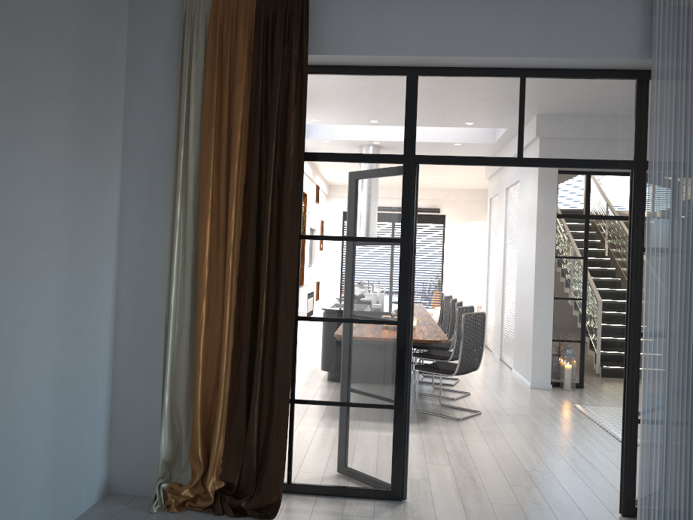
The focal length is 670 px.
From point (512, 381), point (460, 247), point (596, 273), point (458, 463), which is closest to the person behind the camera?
point (458, 463)

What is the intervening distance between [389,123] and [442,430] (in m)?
3.03

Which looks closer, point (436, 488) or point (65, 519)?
point (65, 519)

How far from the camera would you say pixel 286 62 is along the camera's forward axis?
12.9ft

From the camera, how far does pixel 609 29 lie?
388cm

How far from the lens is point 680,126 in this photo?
382cm

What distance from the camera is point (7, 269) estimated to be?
2.89m

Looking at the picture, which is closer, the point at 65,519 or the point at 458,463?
the point at 65,519

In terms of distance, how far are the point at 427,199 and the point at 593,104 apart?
12.6m

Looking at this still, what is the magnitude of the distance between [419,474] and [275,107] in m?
2.69

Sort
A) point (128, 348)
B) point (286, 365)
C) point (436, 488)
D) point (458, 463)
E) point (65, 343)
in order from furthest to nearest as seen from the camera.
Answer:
point (458, 463) → point (436, 488) → point (128, 348) → point (286, 365) → point (65, 343)

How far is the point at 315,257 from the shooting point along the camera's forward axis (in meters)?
4.21

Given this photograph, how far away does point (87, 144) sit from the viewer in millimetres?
3602

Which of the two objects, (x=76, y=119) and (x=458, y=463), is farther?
(x=458, y=463)

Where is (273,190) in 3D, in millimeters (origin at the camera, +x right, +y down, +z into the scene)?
(-429, -411, 3900)

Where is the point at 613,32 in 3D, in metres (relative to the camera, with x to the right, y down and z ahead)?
(1.55, -1.32, 3.88)

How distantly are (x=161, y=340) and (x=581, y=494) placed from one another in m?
2.90

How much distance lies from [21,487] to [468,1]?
3.51m

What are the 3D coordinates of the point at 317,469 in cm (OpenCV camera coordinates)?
(-18, 131, 420)

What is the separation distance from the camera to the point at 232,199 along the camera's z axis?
3900 millimetres

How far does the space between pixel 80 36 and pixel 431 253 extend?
13.9 m

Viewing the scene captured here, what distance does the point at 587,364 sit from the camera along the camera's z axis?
1048 centimetres

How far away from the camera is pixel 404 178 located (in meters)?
4.16
